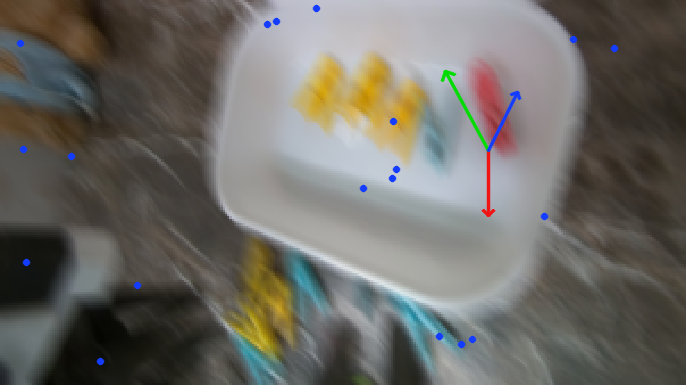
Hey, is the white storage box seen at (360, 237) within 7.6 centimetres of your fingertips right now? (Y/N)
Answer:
N
